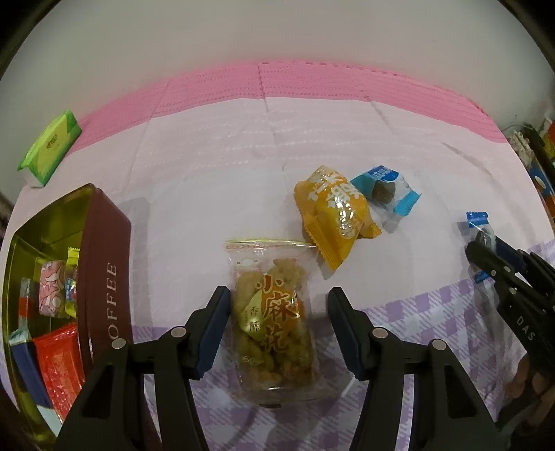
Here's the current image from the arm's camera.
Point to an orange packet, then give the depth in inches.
column 335, row 212, 4.5in

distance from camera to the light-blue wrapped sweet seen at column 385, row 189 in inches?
Somewhere near 5.3in.

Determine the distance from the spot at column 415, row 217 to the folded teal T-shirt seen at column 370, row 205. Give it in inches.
This photo doesn't show any folded teal T-shirt.

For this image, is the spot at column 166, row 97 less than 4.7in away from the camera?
No

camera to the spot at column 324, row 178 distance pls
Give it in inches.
4.7in or so.

